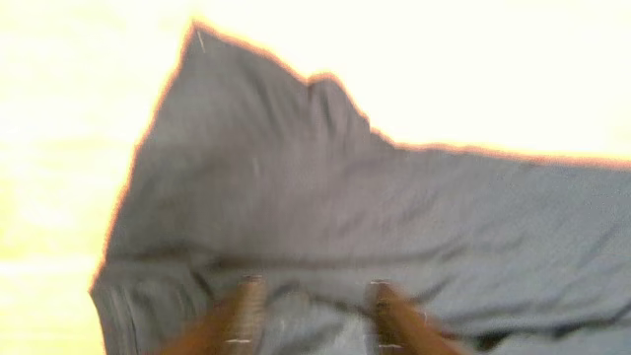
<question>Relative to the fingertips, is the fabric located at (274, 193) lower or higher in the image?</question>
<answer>Higher.</answer>
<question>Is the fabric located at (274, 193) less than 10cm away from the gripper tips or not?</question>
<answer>No.</answer>
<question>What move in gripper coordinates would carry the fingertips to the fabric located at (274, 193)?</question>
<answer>Left by 3.3cm / down by 4.8cm / forward by 14.8cm.</answer>
